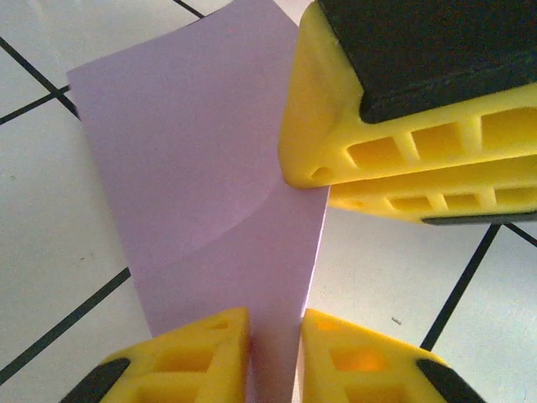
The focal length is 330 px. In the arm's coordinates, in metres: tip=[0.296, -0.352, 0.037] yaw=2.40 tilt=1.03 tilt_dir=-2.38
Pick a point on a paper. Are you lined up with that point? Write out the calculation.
Paper: pixel (181, 109)
Spot straight below the gripper: (262, 342)
Gap right in the image: about -0.043 m
Gap up in the image: about 0.108 m
Image right, in the arm's axes = (cos(yaw), sin(yaw)) = (cos(2.40), sin(2.40)) = (-0.737, 0.675)
Image up, in the arm's axes = (-sin(yaw), cos(yaw)) = (-0.675, -0.737)
Move = gap right * image right + gap up * image up = -0.043 * (-0.737, 0.675) + 0.108 * (-0.675, -0.737) = (-0.041, -0.109) m
New position = tip + move = (0.296, -0.352) + (-0.041, -0.109) = (0.255, -0.461) m
Length of the move = sqrt((-0.041)^2 + (-0.109)^2) = 0.116 m
Lined up (within 0.02 m)? 0.116 >= 0.02, so no
